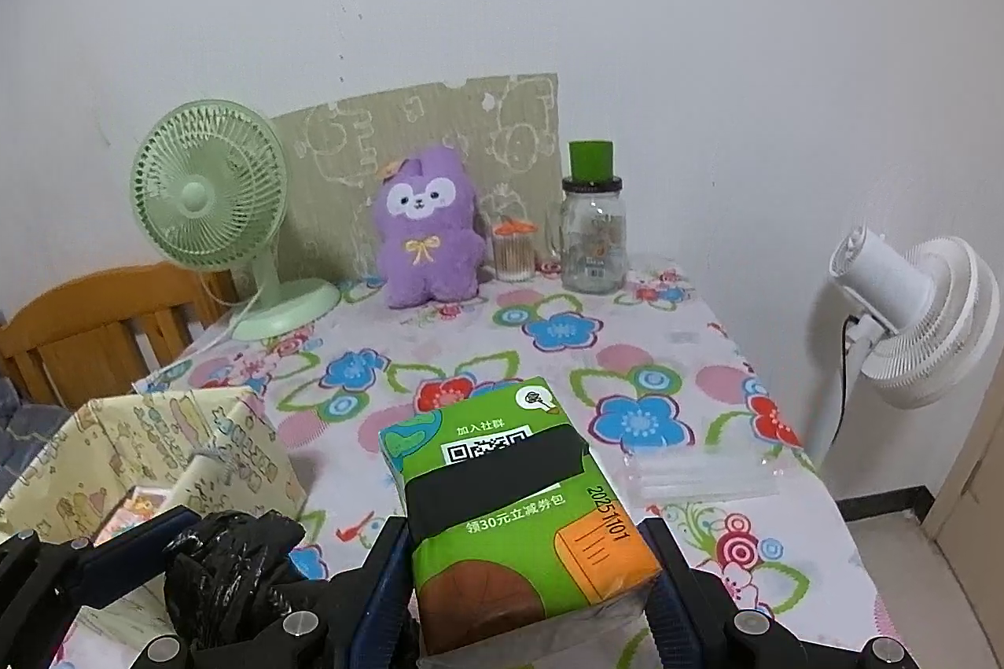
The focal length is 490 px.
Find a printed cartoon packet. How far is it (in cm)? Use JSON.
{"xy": [531, 556], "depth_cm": 9.8}
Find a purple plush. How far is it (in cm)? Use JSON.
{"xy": [431, 255], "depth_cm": 56.2}
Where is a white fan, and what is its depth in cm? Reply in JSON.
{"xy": [928, 305], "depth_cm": 50.2}
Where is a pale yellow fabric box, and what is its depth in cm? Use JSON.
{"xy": [168, 429], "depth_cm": 28.2}
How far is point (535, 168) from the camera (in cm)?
62.8
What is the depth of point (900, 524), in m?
1.042
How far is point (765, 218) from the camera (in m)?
0.651
